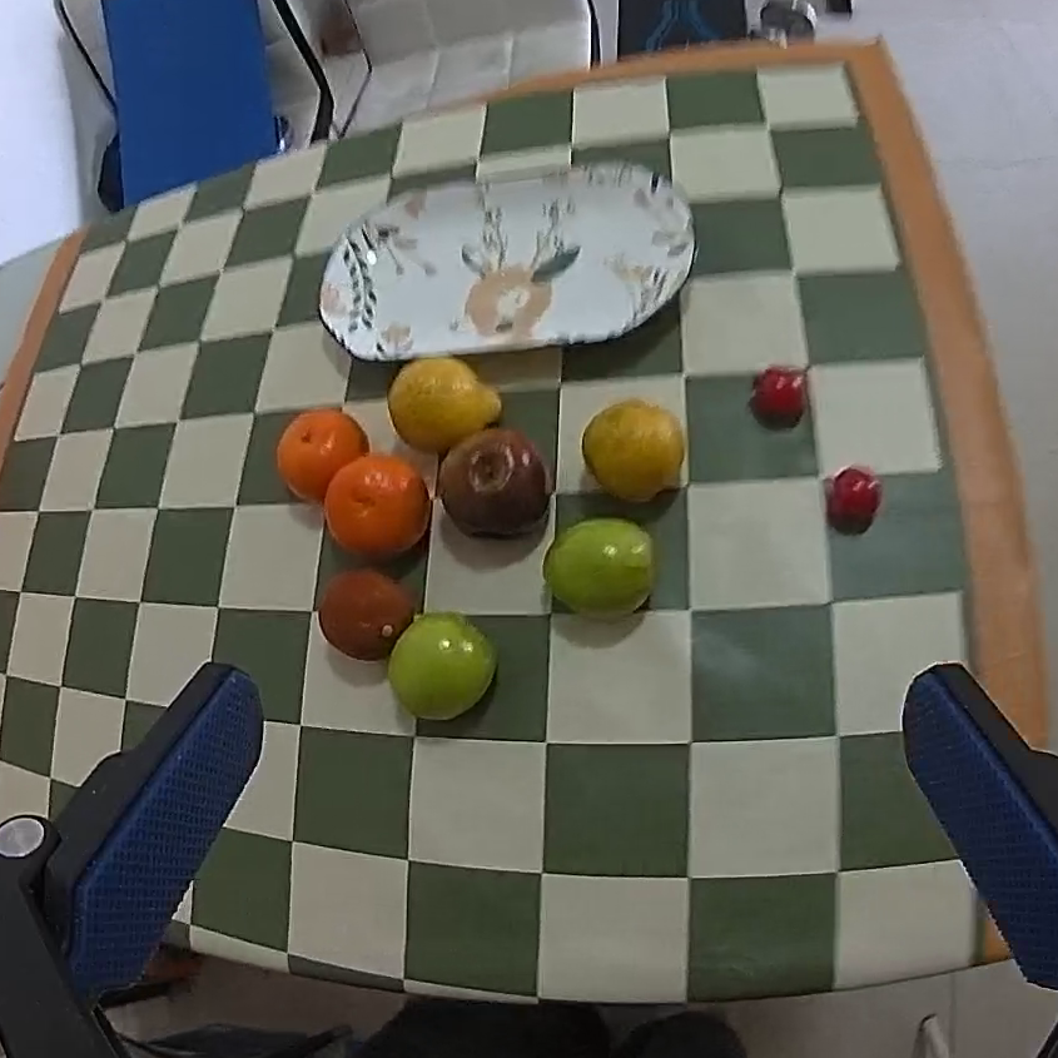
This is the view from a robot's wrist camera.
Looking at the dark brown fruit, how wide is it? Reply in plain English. It measures about 0.070 m.
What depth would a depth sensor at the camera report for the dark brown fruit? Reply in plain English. The dark brown fruit sits about 0.452 m away.
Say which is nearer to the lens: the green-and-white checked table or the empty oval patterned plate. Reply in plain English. The green-and-white checked table, by the look of it.
